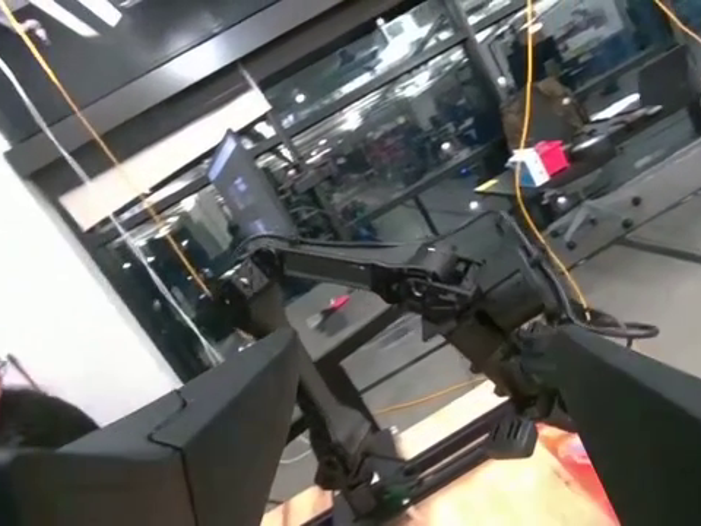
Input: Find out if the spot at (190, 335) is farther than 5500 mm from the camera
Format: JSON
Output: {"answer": false}
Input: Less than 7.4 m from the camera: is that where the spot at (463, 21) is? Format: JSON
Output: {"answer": true}
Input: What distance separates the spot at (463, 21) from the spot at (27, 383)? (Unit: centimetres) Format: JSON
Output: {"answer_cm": 398.2}
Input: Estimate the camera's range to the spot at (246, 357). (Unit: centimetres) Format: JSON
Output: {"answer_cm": 8.9}
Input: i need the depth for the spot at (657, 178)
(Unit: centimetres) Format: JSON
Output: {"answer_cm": 344.0}
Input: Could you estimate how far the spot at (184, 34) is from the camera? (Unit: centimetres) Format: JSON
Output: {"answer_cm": 325.9}
